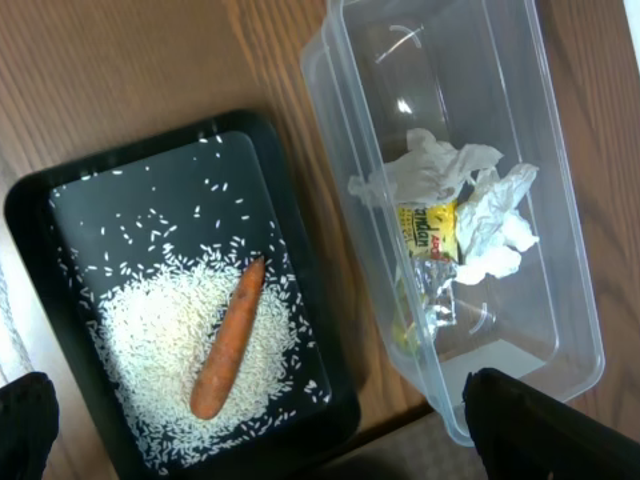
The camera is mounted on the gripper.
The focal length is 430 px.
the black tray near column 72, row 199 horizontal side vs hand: left
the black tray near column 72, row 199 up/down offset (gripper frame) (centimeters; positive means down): 4
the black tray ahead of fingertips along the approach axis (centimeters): 23
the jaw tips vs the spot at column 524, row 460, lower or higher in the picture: higher
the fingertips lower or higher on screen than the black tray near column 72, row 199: lower
